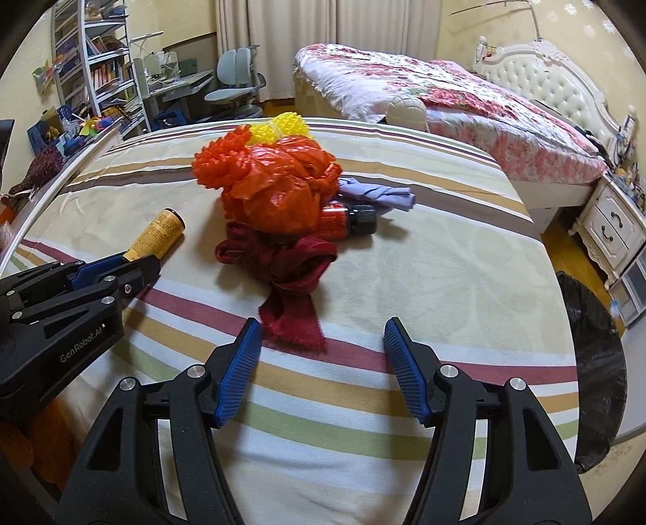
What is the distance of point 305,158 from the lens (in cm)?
13.3

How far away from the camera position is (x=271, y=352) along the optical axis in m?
0.114

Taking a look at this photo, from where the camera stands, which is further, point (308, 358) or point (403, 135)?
point (403, 135)

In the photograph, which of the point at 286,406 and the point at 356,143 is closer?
the point at 286,406

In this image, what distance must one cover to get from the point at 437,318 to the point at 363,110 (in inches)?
21.38

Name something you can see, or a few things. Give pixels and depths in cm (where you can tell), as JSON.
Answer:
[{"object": "purple cloth", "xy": [376, 194], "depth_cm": 16.2}, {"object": "black trash bag", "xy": [594, 364]}, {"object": "red cloth", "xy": [291, 267], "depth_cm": 12.0}, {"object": "red bottle", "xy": [347, 218], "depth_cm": 15.0}]

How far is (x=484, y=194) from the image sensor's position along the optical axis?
211 millimetres

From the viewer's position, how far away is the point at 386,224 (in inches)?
6.83

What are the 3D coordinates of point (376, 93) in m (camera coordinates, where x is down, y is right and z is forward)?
(-0.410, 0.129, 0.503)

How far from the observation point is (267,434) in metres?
0.088

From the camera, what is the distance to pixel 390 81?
556 mm

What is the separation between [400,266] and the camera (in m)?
0.149

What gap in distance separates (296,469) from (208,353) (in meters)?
0.071

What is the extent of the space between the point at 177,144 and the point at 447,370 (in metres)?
0.410

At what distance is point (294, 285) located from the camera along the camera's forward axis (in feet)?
0.396

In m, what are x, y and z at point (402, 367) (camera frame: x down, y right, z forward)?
(0.042, 0.031, 0.089)

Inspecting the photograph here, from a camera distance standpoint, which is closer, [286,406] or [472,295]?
[286,406]

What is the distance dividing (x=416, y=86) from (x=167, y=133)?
636 millimetres
